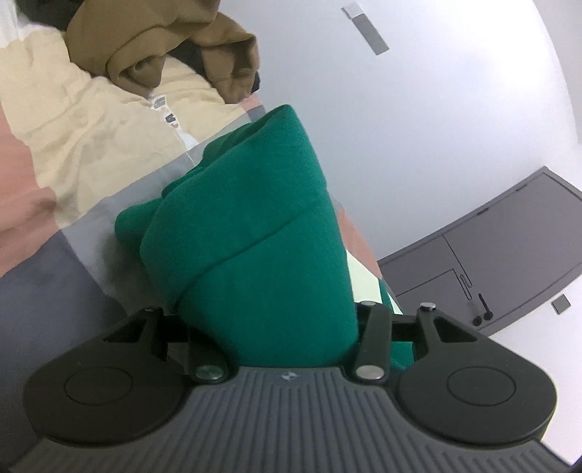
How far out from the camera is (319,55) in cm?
127.2

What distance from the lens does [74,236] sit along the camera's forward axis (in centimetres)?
15.6

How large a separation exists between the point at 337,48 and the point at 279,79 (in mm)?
384

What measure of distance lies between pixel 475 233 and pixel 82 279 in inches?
76.90

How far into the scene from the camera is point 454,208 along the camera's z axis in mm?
1652

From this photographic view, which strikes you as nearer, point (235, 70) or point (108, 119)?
point (108, 119)

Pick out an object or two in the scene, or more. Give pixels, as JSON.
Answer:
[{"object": "patchwork bedspread", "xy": [55, 277]}]

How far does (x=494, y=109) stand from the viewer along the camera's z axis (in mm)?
1222

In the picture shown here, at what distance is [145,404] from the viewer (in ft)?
0.151

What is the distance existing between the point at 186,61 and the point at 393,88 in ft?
4.264

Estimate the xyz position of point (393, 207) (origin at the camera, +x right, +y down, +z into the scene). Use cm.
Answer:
(69.9, -17.6, 173.1)

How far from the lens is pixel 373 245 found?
1.912 m

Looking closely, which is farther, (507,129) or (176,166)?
(507,129)

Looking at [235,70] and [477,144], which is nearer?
[235,70]

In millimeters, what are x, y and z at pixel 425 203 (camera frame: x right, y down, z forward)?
(921, -205, 1674)

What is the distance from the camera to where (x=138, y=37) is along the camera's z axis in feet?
0.722

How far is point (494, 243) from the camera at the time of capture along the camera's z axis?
135.8 cm

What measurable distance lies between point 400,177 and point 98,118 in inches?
66.32
